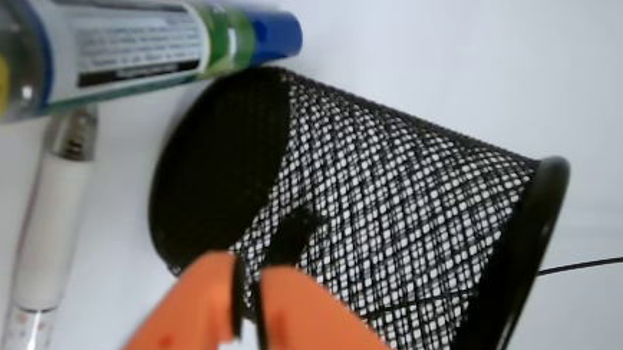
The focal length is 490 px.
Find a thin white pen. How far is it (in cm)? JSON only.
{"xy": [45, 268], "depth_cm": 11.3}
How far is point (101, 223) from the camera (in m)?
0.135
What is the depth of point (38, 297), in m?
0.114
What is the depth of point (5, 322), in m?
0.118
